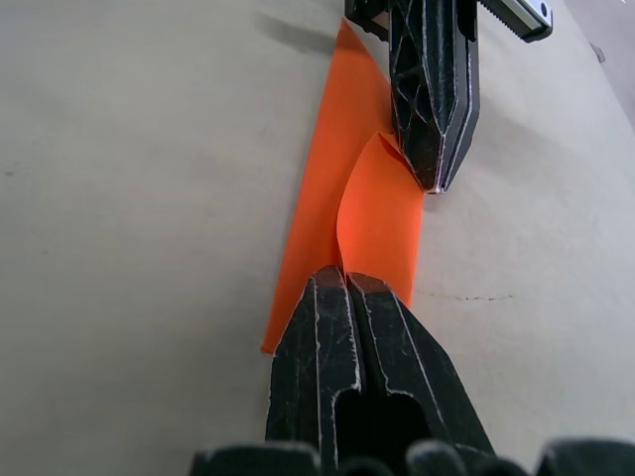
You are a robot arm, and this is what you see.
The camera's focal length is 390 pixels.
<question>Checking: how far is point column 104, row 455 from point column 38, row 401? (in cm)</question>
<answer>1.6</answer>
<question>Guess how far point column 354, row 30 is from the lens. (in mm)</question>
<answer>160</answer>
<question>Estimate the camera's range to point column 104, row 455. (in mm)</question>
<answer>70</answer>
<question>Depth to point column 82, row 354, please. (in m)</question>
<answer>0.076</answer>
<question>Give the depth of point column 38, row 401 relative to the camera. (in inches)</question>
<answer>2.7</answer>
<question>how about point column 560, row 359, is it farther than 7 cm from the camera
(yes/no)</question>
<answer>Yes</answer>
